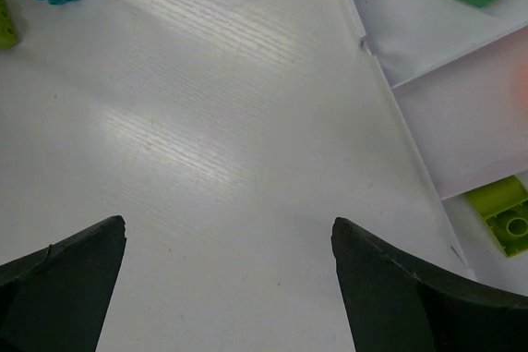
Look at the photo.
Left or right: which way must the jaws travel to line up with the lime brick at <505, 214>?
right

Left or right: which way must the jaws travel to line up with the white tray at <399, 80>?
right

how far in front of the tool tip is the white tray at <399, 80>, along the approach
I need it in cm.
13.7 cm

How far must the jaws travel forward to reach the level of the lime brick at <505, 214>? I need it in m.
0.054 m

